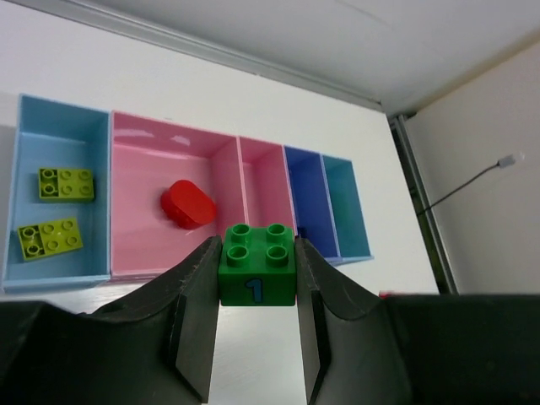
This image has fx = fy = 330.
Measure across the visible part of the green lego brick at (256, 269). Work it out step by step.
Real size ≈ 3.5 cm
Endpoints: (256, 228), (256, 305)
Size in the image = 305 − 228 = 77 px
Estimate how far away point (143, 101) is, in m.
0.435
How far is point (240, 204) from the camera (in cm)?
40.1
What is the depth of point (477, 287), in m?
0.867
